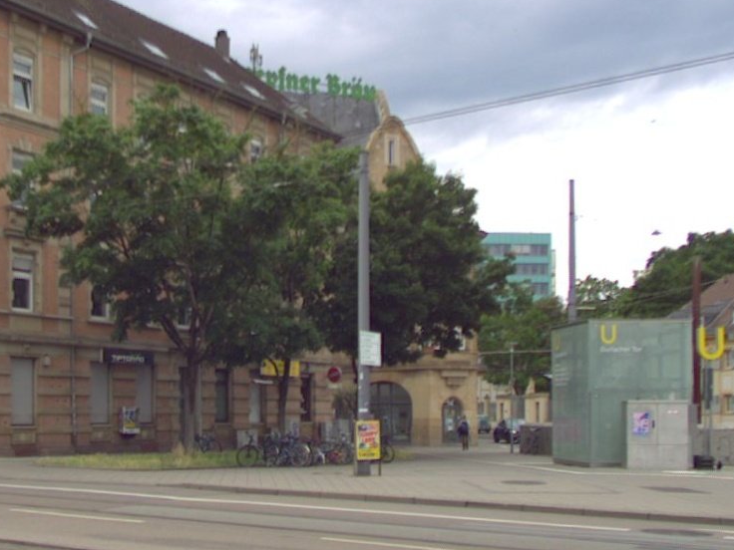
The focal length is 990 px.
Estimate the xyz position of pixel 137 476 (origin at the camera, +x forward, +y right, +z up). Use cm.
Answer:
(2484, -588, -502)

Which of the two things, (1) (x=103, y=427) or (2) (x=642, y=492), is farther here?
(1) (x=103, y=427)

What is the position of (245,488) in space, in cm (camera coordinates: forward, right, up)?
(2034, -248, -430)

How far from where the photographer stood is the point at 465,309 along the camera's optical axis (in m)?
42.9

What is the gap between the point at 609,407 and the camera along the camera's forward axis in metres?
29.6

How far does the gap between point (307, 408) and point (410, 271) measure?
1347 cm

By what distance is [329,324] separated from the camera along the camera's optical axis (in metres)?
40.5

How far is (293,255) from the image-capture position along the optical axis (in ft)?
112

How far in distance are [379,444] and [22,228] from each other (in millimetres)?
17162

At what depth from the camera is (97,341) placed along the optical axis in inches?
1448

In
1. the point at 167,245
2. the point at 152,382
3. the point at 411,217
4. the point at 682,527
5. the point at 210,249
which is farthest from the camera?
the point at 411,217

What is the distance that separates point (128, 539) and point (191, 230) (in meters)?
16.7

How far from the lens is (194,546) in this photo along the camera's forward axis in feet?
36.8

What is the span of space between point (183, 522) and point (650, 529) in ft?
21.8

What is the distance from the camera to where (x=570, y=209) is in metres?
52.4

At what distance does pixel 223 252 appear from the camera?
28733 mm

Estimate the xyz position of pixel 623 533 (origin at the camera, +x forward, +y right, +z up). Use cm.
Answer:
(1409, 341, -341)

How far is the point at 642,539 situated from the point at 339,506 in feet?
20.4

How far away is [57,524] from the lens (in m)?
13.3

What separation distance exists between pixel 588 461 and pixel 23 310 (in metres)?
20.7

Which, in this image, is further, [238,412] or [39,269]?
[238,412]

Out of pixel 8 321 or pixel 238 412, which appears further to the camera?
pixel 238 412

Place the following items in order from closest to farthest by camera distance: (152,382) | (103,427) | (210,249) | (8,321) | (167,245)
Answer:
(167,245) < (210,249) < (8,321) < (103,427) < (152,382)
